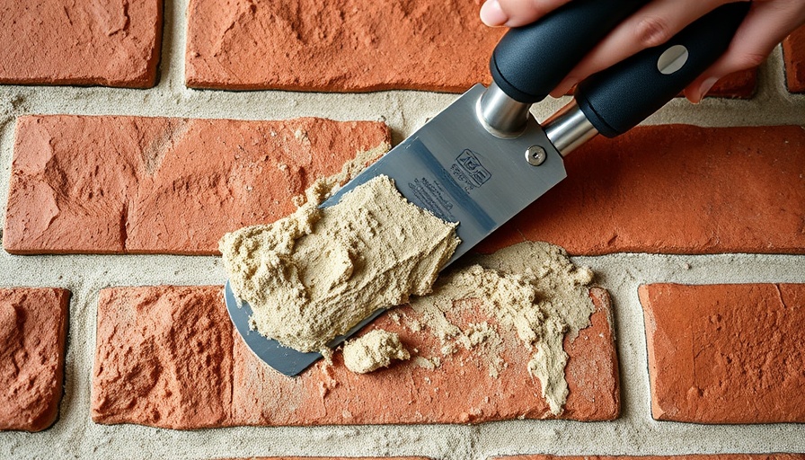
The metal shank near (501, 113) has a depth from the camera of 37 centimeters.
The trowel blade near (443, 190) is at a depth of 38 centimeters.
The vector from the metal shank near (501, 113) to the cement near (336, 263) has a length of 9 centimeters.
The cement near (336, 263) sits 37 centimeters from the camera.
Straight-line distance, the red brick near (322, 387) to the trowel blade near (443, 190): 9 centimeters.
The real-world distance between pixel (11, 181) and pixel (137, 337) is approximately 8 centimeters.
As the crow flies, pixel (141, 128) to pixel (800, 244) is 28 centimeters.
